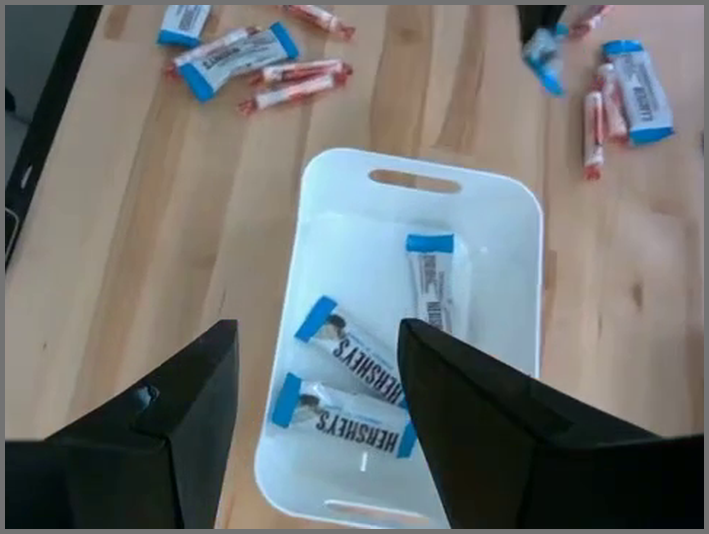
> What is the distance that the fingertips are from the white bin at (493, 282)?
23.5 centimeters
